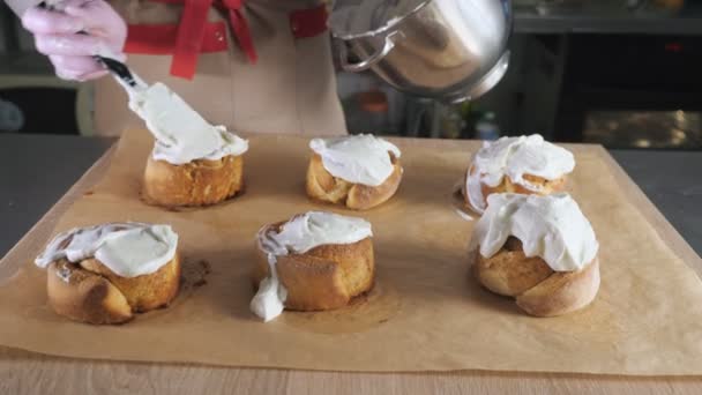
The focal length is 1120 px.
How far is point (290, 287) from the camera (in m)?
0.770
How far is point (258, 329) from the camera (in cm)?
74.4
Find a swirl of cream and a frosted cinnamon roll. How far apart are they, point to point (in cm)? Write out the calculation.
Swirl of cream: pixel (116, 247), depth ≈ 75.5 cm
Frosted cinnamon roll: pixel (111, 271), depth ≈ 74.8 cm
Offset across the image ≈ 1.6 cm
Depth offset = 75.5 - 74.8 = 0.7 cm
Total distance = √(offset across the image² + depth offset²) = √(1.6² + 0.7²) = 1.7 cm
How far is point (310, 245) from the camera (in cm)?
77.9
